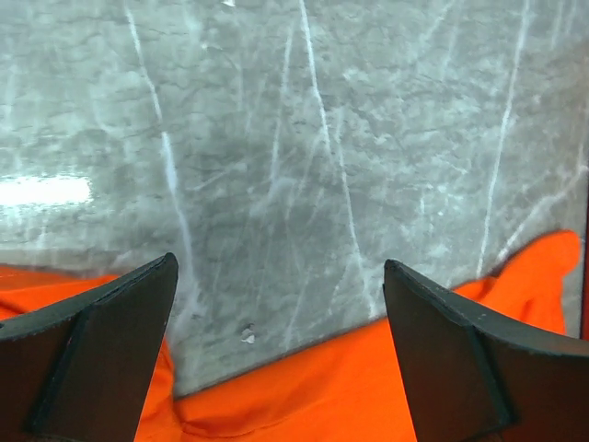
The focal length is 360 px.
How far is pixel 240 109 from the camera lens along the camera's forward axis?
20.7 cm

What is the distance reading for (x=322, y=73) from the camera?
22.6 cm

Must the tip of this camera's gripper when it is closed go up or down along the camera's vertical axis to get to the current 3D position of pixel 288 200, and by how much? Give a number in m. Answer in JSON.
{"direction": "up", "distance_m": 0.032}

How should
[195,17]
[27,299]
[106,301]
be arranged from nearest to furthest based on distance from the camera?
1. [106,301]
2. [27,299]
3. [195,17]

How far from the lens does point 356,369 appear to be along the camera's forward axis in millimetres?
253

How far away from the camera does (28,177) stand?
6.59 inches

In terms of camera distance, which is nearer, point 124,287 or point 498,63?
point 124,287

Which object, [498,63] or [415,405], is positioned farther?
[498,63]

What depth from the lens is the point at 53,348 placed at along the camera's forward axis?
0.244 ft

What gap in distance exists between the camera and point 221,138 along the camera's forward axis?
20.4cm

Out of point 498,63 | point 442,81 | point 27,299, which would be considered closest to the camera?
point 27,299

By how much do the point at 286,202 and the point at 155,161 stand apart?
0.079 meters

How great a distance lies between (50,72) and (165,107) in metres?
0.053

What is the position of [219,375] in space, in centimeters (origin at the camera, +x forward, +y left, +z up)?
(21.5, 4.4, -9.1)

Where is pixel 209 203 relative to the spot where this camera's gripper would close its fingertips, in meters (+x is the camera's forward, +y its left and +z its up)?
(0.055, 0.041, 0.029)

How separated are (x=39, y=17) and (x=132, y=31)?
39 mm

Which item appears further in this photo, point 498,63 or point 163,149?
point 498,63

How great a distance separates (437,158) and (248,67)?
6.14 inches

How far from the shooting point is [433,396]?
0.313ft

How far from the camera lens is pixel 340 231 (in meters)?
0.242

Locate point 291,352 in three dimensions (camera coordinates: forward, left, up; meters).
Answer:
(0.234, 0.001, -0.084)

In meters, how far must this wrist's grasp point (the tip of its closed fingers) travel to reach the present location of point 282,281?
0.080

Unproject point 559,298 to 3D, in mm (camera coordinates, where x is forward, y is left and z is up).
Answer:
(352, -263, -75)

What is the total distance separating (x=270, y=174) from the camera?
0.714 ft

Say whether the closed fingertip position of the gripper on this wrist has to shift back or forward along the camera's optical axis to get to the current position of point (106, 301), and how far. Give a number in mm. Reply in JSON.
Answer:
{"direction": "back", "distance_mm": 54}

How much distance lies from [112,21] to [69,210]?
96mm

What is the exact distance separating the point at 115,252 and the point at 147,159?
51 millimetres
